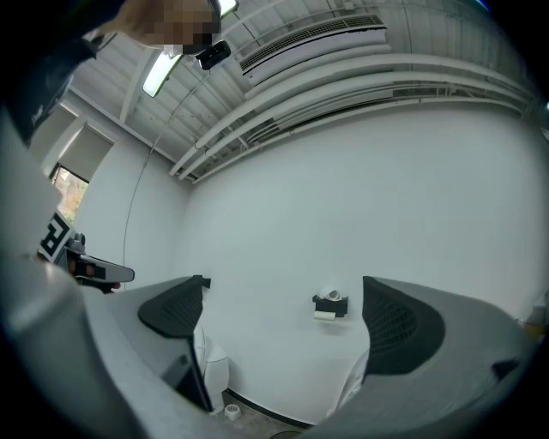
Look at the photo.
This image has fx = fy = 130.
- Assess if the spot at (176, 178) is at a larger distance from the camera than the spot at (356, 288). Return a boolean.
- True
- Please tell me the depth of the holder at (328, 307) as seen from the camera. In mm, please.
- About 521 millimetres
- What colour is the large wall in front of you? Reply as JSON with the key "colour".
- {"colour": "white"}
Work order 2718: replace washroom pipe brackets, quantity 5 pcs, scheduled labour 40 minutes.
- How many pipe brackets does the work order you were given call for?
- The work order calls for 5 pipe brackets.
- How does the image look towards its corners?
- Dark, with fisheye-style distortion
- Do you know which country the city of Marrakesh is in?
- Morocco
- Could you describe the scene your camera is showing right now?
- I'm looking across a plain room, with my gripper's two fingers at the bottom of the view and a small dark fixture mounted on the far surface between them. Pipes and a vent run overhead, there's a window off to the left, and part of a person shows at the top left.
